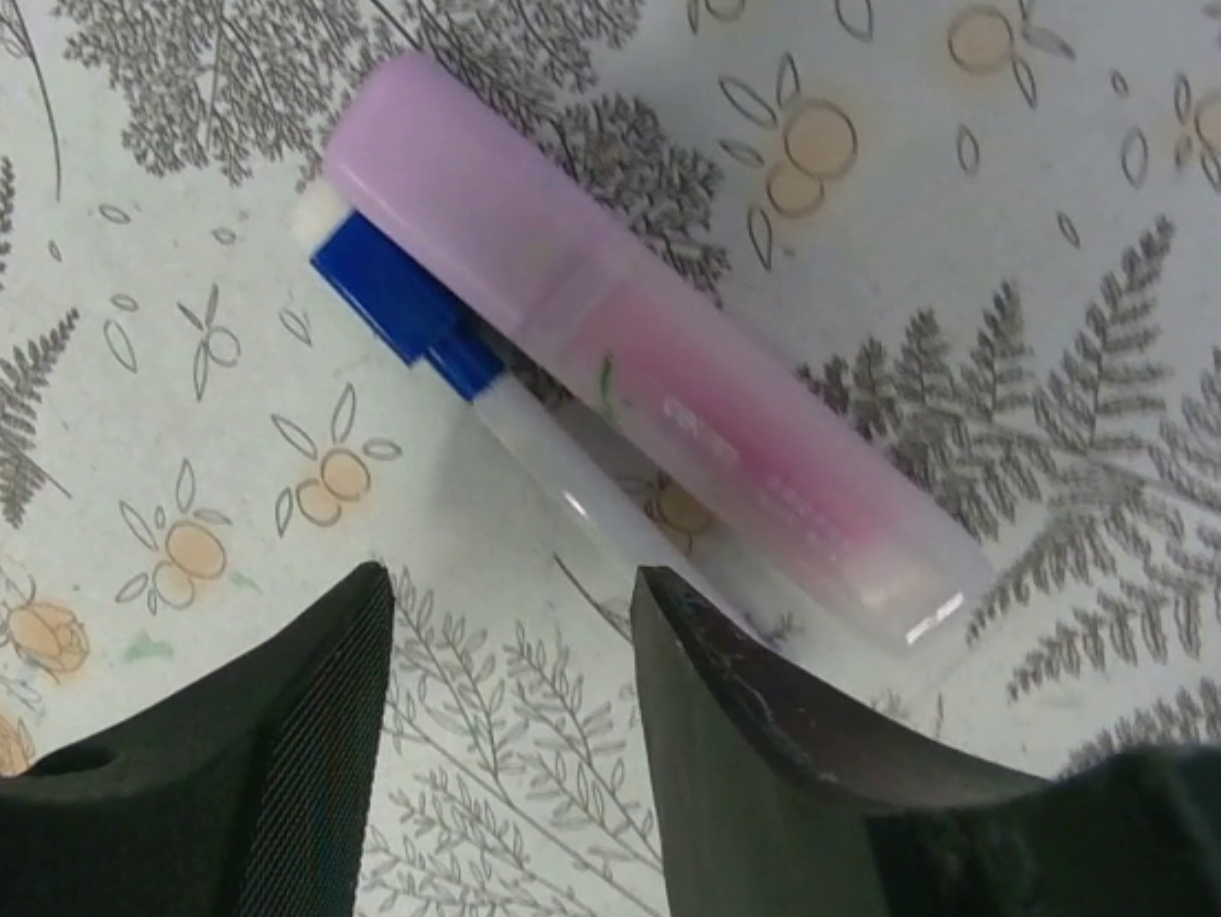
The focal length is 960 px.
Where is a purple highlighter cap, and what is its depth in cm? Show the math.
Pixel: (435, 168)
Edges: (355, 99), (565, 281)
Size in pixels = sqrt((565 - 355)**2 + (281 - 99)**2) = 278 px
Real size ~ 3.9 cm
Depth = focal length * real size / size in pixels = 960 * 3.9 / 278 = 13.5 cm
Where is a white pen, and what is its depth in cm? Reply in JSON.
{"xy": [375, 276], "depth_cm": 14.7}
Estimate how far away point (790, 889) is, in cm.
6.3
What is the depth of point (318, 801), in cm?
9.4
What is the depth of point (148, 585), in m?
0.189
